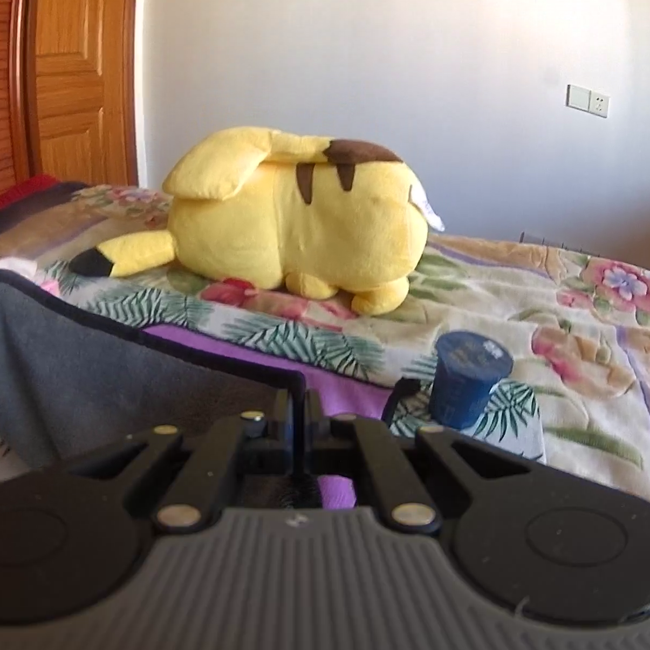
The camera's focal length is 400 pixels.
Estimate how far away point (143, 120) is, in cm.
166.2
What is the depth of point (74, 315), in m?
0.173
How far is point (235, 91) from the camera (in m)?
1.453
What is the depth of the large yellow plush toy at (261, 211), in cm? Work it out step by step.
Real span ≈ 21.4 cm
Opposite edges: (251, 283), (273, 129)
Span in pixels = √((273 - 251)² + (283 - 129)²) = 156 px
Depth = focal length · real span / span in pixels = 400 · 21.4 / 156 = 54.9 cm
